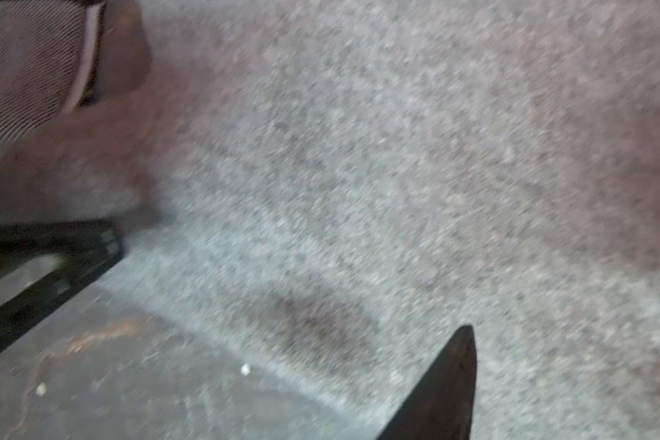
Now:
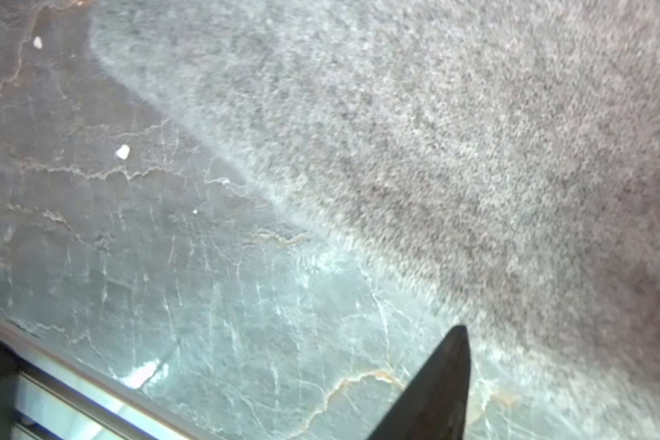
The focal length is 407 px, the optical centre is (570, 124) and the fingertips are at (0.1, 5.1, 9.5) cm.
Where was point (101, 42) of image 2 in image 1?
[101, 382]
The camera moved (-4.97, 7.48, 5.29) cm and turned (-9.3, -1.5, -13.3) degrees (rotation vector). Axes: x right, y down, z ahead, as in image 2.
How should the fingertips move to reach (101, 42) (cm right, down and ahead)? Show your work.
Same point in image 1: (101, 382)
Lens distortion: small, but non-square pixels can throw off triangulation
Estimated depth ≈ 19.9 cm
Right of the camera ≈ -23.1 cm
Down from the camera ≈ -3.7 cm
From the fingertips = (right, down, depth) - fingertips = (-23.1, -3.7, 19.9) - (0.1, 5.1, 9.5) = (-23.2, -8.8, 10.4) cm
Would closing now pinch that exact spot? no
